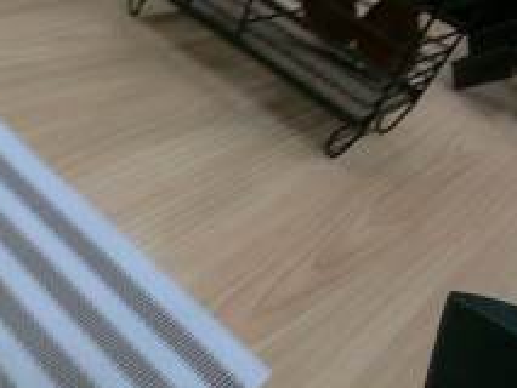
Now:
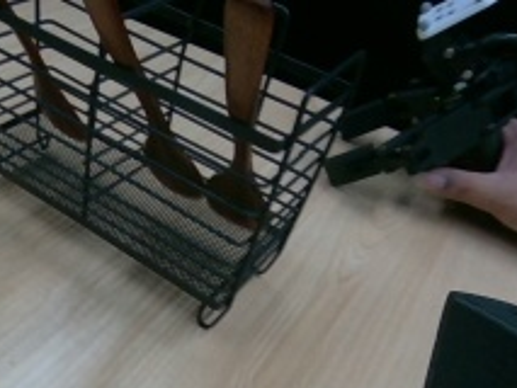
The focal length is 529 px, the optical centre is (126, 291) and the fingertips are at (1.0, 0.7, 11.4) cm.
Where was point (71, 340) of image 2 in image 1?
[211, 137]
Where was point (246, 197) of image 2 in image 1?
[404, 23]
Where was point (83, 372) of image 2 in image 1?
[221, 159]
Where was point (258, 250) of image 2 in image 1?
[388, 106]
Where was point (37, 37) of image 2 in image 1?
out of view
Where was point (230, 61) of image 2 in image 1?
out of view
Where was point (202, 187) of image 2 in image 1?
[358, 19]
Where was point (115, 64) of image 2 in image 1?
out of view
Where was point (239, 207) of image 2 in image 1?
[392, 38]
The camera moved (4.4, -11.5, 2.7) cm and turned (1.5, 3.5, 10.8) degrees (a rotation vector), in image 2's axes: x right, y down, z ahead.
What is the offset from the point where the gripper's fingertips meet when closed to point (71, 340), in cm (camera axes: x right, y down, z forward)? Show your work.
In image 1: (211, 137)
Lens distortion: small
Corrected for the turn = (211, 137) rotated by (-1.5, -3.5, -10.8) degrees = (149, 143)
Shift in y = 143 - 340 = -197 px
Pixels from centre = 143 - 291 = -148 px
Depth = (focal length · move down - pixels from centre · move ahead) / shift = (529 · (-11.5) - (-148) · 2.7) / (-197) = (-6083.5 - (-399.6)) / (-197) = -5683.9 / (-197) = 28.9 cm
Right of the camera = (x - centre x) · depth / focal length = (71 - 126) · 28.9 / 529 = -3.0 cm
Down from the camera = (y - centre y) · depth / focal length = (340 - 291) · 28.9 / 529 = 2.7 cm
Offset = (right, down, depth) - fingertips = (-3.0, 2.7, 28.9) - (1.0, 0.7, 11.4) = (-4.0, 2.0, 17.5) cm
If I closed now, would that point be between the fingertips? no
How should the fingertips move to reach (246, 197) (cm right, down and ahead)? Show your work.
In image 1: (404, 23)
Lens distortion: small
Corrected for the turn = (404, 23) rotated by (-1.5, -3.5, -10.8) degrees = (310, 5)
Shift in y = 5 - 197 = -192 px
Pixels from centre = 5 - 291 = -286 px
Depth = (focal length · move down - pixels from centre · move ahead) / shift = (529 · (-11.5) - (-286) · 2.7) / (-192) = (-6083.5 - (-772.2)) / (-192) = -5311.3 / (-192) = 27.7 cm
Right of the camera = (x - centre x) · depth / focal length = (246 - 126) · 27.7 / 529 = 6.3 cm
Down from the camera = (y - centre y) · depth / focal length = (197 - 291) · 27.7 / 529 = -4.9 cm
Offset = (right, down, depth) - fingertips = (6.3, -4.9, 27.7) - (1.0, 0.7, 11.4) = (5.3, -5.6, 16.3) cm
If I closed now, would that point be between the fingertips? no
